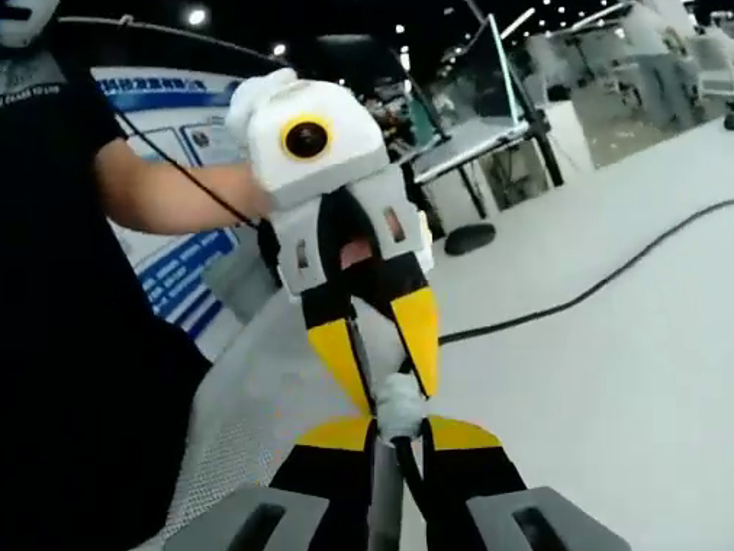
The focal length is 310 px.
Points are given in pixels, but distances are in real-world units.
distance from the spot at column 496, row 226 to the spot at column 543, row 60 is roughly 4950 mm
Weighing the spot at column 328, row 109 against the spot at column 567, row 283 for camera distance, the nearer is the spot at column 328, row 109.
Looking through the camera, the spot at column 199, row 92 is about 1685 mm away.
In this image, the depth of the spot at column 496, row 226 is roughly 543 mm.
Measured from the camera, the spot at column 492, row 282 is 411 mm away.
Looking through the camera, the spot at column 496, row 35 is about 402 mm away.
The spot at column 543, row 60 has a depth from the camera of 3324 mm.
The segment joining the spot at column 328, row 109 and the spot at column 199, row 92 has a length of 2318 mm.
